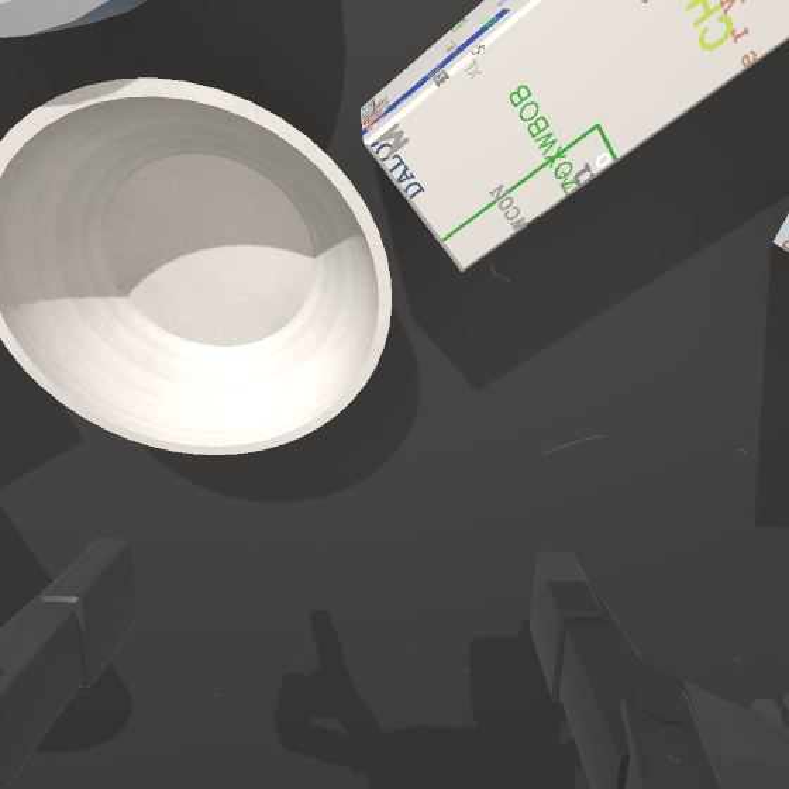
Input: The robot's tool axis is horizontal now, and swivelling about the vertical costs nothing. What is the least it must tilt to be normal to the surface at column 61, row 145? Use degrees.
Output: 29 degrees.
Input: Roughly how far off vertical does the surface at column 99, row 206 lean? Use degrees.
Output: 42 degrees.
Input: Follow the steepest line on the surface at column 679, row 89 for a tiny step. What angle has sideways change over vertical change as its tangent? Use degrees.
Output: 90 degrees.
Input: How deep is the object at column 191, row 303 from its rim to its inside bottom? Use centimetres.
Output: 2.2 cm.
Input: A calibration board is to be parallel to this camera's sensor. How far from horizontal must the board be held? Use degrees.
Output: 36 degrees.
